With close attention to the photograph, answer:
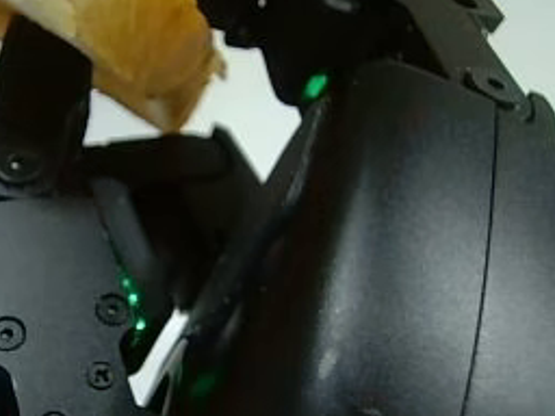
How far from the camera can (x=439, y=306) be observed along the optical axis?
0.064 metres

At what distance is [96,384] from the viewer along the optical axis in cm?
6.8

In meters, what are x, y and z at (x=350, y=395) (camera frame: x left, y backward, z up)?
(-0.006, -0.057, -0.016)

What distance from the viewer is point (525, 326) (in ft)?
0.218

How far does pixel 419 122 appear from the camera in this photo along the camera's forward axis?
0.251 feet

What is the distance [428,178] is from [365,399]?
0.025 meters

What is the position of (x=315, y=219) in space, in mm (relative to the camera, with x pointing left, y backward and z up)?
(-4, -66, -1)

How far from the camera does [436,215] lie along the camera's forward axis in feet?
0.228

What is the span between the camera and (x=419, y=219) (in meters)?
0.068

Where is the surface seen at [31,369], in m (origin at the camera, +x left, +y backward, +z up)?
(0.026, -0.066, -0.017)

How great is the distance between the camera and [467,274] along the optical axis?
6.7 cm

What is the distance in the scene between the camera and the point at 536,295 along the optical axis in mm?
69

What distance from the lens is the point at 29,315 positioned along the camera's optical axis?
0.069 meters
